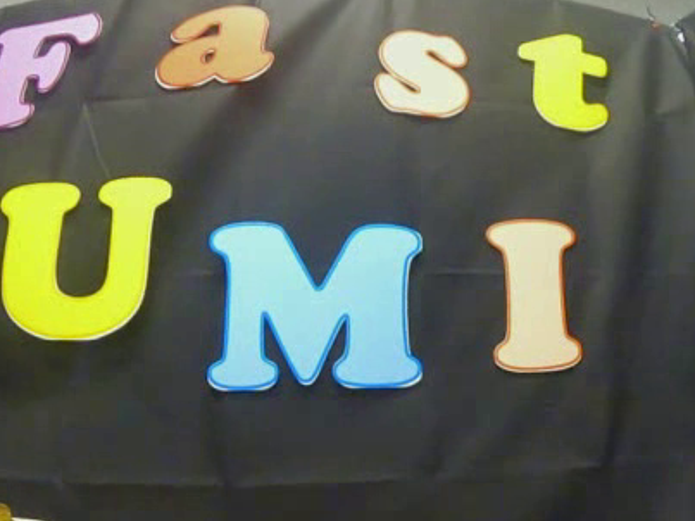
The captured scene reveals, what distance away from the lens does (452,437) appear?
820 mm

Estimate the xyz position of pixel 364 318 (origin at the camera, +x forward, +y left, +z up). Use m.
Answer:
(0.876, -0.027, -0.104)

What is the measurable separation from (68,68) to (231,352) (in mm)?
751

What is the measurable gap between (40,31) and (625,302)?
4.498 feet

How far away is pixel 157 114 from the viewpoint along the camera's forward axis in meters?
0.969

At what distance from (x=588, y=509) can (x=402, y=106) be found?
0.872 metres

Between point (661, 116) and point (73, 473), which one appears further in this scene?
point (661, 116)

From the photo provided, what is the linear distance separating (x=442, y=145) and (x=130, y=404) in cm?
72.7

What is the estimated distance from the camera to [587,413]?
81.9cm

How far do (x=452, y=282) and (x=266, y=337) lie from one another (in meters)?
0.316

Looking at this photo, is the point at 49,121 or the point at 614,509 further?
the point at 49,121

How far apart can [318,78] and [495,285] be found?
0.547 meters

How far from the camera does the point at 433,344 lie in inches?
34.02

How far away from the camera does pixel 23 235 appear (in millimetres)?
885

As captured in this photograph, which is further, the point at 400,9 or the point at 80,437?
the point at 400,9

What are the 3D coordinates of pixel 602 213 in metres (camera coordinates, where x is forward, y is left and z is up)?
(0.928, -0.453, 0.113)

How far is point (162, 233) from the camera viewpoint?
91.3 centimetres

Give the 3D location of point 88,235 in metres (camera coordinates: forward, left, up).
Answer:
(0.907, 0.457, 0.070)

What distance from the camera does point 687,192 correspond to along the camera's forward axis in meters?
0.925

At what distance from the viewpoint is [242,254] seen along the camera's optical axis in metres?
0.904

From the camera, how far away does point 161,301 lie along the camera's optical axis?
0.884m
